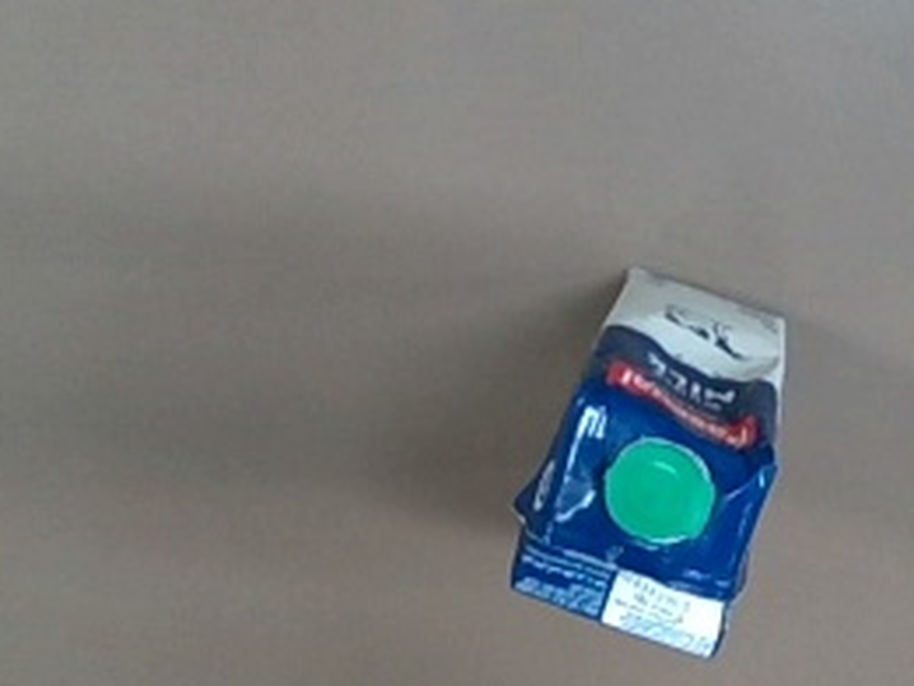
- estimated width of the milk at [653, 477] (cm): 7
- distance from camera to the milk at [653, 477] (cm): 43
